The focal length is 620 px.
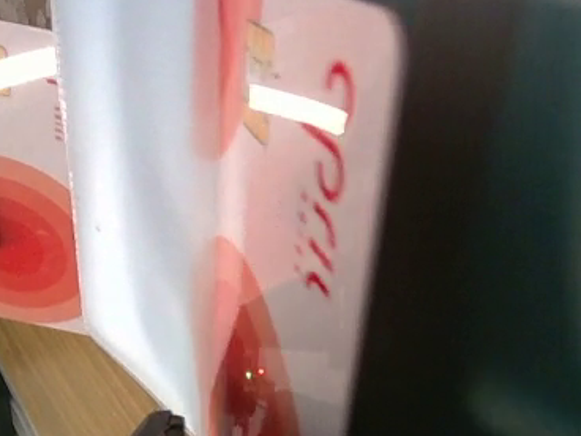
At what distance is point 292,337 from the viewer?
7.1 cm

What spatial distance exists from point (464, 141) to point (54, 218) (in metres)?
0.103

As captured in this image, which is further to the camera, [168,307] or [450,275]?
[168,307]

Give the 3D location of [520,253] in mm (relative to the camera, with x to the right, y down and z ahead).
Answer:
(25, 4, 69)

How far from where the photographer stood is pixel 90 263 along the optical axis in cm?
13.0

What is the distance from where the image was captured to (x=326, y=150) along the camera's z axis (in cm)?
6.2

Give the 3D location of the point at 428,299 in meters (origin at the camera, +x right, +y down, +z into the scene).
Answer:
(0.018, 0.010, 0.081)

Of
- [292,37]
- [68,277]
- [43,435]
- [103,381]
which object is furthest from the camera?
[43,435]

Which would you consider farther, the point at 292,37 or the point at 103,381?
the point at 103,381

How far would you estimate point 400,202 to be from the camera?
80 millimetres

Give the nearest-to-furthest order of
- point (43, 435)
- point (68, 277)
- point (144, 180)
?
point (144, 180) → point (68, 277) → point (43, 435)

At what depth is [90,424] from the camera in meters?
0.219

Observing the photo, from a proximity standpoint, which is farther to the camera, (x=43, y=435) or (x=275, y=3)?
(x=43, y=435)

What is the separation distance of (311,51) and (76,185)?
0.264 feet

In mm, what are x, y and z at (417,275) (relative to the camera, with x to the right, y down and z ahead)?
(16, 7, 81)

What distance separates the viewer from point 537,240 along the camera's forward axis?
0.067 m

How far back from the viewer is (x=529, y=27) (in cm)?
6.3

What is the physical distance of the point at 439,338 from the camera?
0.265ft

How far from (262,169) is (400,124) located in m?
0.019

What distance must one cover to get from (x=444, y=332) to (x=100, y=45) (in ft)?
0.237

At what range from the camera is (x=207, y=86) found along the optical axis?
0.087 m
